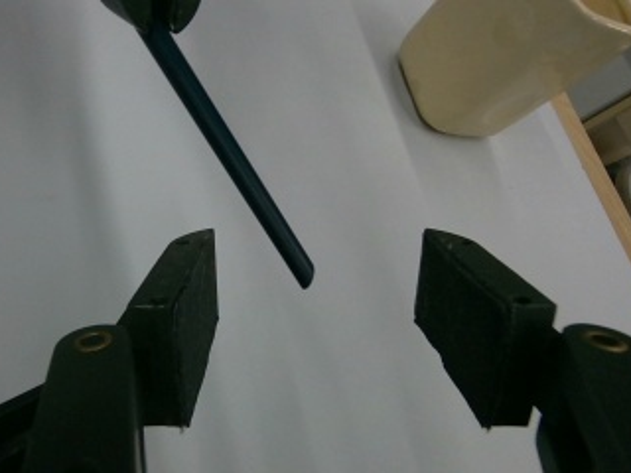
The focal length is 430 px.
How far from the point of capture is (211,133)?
111mm

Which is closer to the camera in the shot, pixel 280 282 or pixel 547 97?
pixel 280 282

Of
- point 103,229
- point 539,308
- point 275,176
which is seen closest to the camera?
point 539,308

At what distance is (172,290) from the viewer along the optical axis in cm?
7.2

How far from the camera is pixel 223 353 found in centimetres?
17.6

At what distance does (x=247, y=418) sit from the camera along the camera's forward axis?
0.560ft

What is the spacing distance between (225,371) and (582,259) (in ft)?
0.97

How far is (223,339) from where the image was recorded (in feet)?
0.58

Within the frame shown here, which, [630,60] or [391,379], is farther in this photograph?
[630,60]

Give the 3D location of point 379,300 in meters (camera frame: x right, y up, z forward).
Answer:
(0.033, -0.034, 0.229)

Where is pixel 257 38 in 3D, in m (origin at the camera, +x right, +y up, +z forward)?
(-0.036, 0.121, 0.258)

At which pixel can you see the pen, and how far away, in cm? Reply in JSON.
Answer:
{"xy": [229, 148], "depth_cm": 11.1}

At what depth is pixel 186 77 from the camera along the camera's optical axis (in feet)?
0.37

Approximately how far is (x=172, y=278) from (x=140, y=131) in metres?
0.14

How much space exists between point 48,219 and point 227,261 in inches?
2.95

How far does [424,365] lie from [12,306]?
0.19 m

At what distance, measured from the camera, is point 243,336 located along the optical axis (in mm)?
183

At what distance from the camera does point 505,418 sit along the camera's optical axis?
78 millimetres

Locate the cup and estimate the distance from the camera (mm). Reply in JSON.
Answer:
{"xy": [515, 60], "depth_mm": 247}
